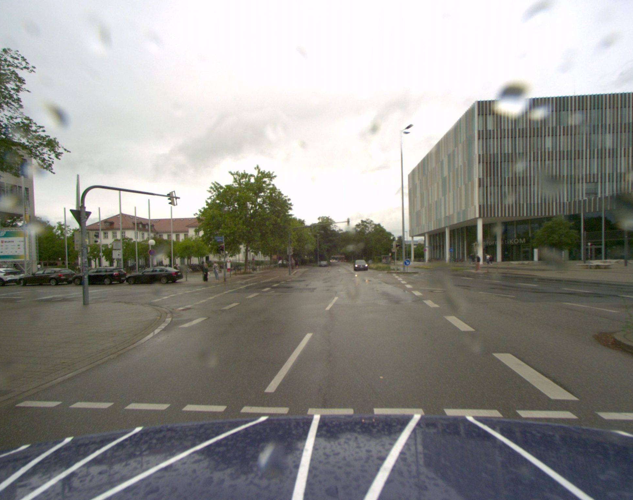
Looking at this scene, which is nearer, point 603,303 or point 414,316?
point 414,316

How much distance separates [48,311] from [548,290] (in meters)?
20.7

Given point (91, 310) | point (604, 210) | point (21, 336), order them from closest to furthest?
point (21, 336)
point (91, 310)
point (604, 210)

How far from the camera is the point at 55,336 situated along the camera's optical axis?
7.19m

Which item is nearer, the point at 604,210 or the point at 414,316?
the point at 414,316

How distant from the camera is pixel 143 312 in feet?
35.8

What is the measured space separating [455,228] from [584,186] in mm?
24275

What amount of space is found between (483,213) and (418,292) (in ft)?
149

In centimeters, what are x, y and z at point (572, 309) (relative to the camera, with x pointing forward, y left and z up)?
(832, -726, -169)

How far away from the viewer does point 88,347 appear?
621 cm

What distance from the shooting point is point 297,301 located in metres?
12.1

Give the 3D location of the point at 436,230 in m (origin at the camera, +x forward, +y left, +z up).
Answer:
(77.12, -31.02, 4.86)

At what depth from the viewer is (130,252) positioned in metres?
54.1

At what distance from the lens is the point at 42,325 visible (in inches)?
332

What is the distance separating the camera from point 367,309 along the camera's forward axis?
9.58 metres

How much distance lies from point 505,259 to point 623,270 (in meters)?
38.7

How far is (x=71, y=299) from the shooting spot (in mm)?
15720

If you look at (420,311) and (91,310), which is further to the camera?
(91,310)

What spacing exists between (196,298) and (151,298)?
244 cm

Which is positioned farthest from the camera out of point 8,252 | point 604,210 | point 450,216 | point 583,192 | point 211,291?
point 450,216

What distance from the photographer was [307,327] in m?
7.45

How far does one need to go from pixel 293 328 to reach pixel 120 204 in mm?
34107

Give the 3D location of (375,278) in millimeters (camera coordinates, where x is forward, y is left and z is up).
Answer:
(23966, -4788, -2329)
